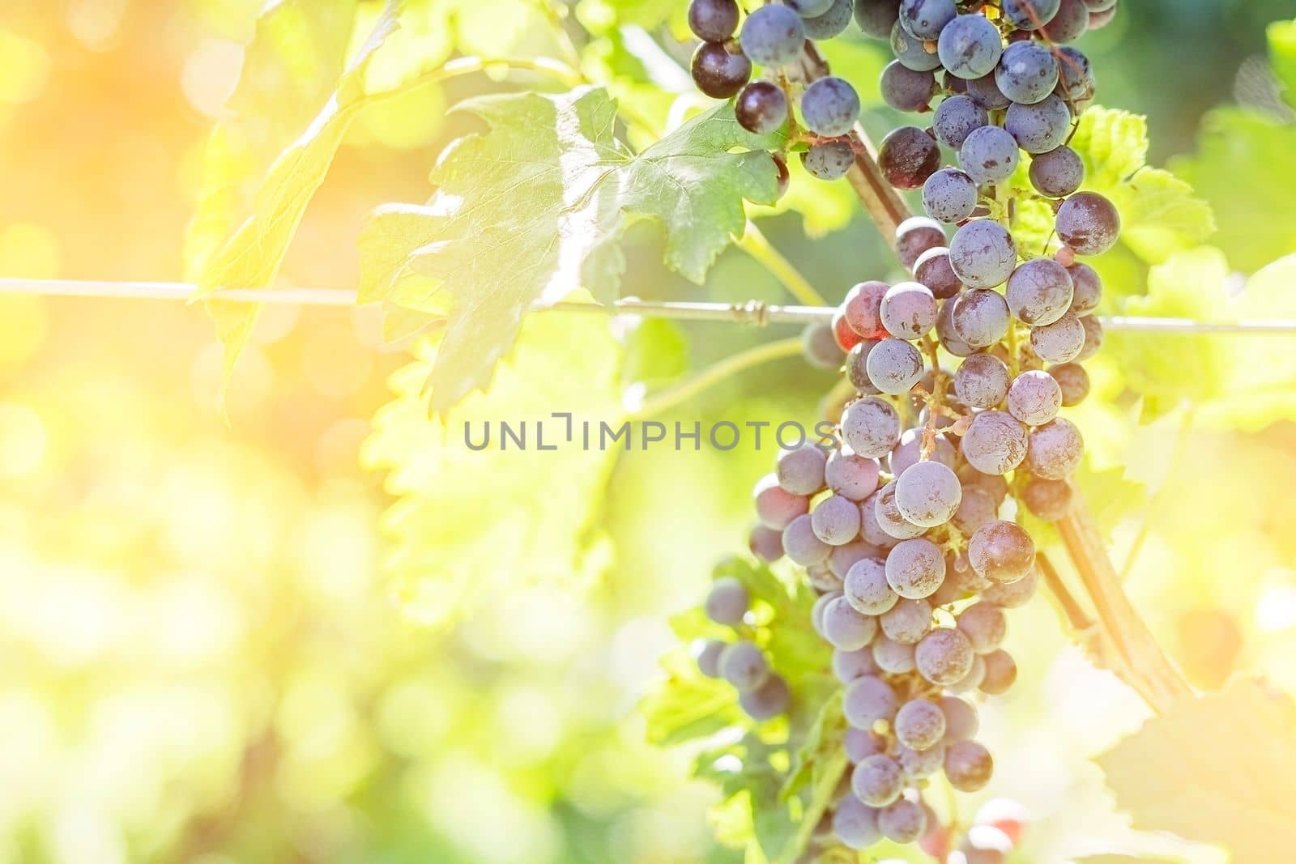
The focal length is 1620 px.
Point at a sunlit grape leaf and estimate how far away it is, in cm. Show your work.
Location: (552, 216)
Opposite edges: (366, 298), (762, 138)
Size in pixels = sqrt((762 - 366)^2 + (298 - 138)^2) = 427 px
Real size ≈ 9.7 cm
Depth = focal length * real size / size in pixels = 1620 * 9.7 / 427 = 36.8 cm
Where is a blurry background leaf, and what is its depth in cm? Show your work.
Location: (499, 481)
Opposite edges: (408, 608), (600, 317)
Size in pixels = sqrt((600 - 408)^2 + (608 - 317)^2) = 349 px
Real size ≈ 10.9 cm
Depth = focal length * real size / size in pixels = 1620 * 10.9 / 349 = 50.6 cm
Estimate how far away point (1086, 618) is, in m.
0.394
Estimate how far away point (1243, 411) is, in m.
0.467
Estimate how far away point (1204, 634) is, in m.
0.629
